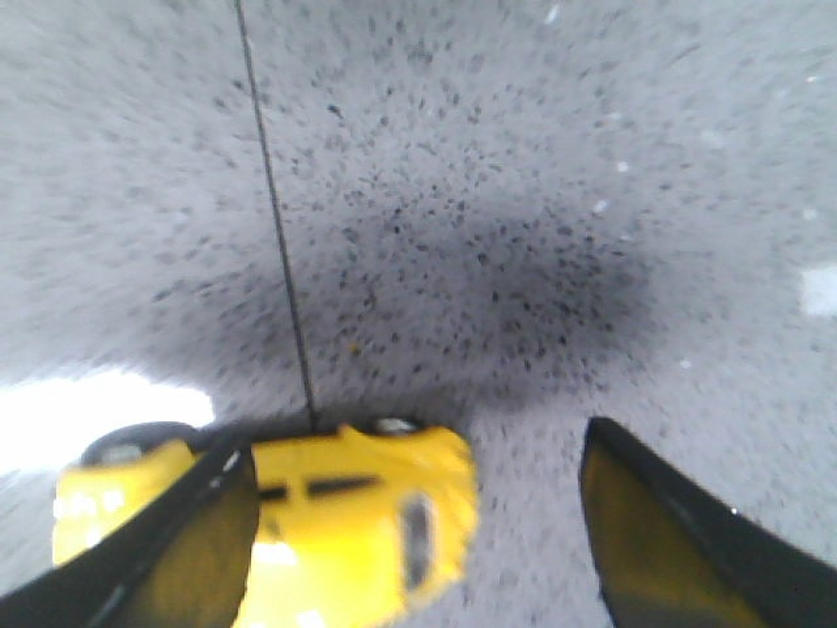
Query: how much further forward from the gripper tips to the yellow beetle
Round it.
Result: 2 centimeters
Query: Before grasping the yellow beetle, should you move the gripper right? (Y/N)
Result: N
